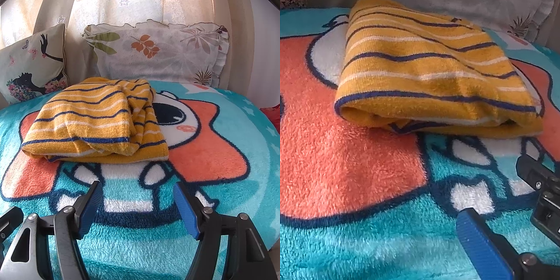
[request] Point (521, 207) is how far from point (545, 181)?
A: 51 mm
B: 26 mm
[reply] A
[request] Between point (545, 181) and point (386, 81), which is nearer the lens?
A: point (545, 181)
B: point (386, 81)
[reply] A
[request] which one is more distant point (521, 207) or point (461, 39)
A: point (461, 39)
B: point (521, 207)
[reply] A
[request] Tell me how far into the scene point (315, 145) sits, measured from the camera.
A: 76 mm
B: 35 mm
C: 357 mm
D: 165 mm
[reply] D
